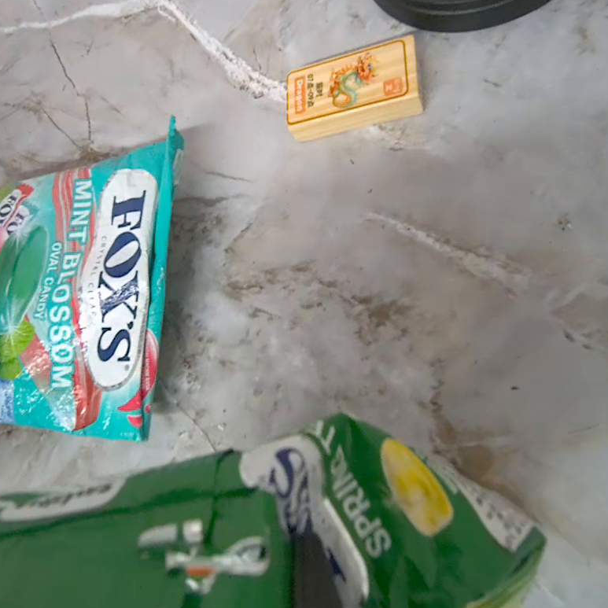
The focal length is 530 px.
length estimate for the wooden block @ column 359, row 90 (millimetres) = 58
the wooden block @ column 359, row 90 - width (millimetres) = 32
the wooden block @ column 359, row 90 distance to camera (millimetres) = 229
